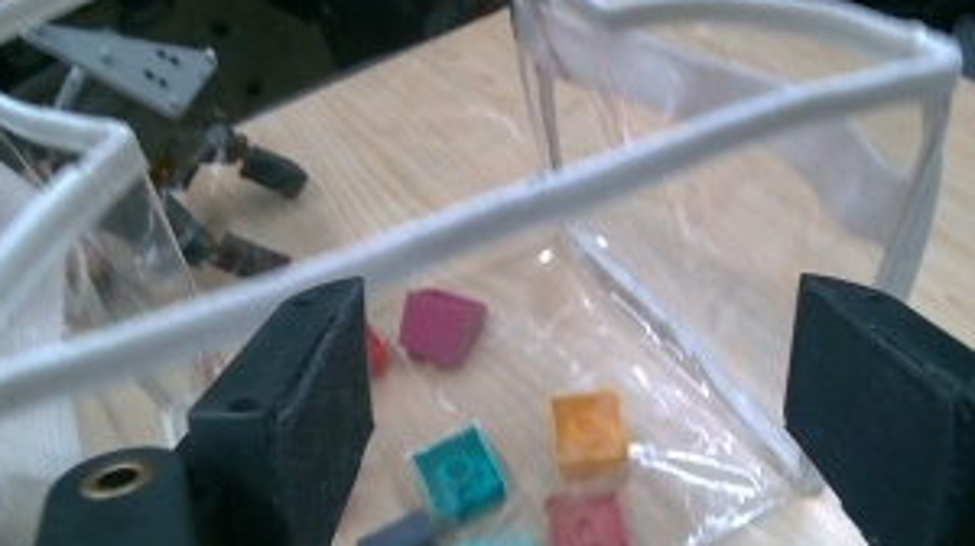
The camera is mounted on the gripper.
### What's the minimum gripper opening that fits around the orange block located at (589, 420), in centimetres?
3.3 cm

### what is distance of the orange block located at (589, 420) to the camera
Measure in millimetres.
312 mm

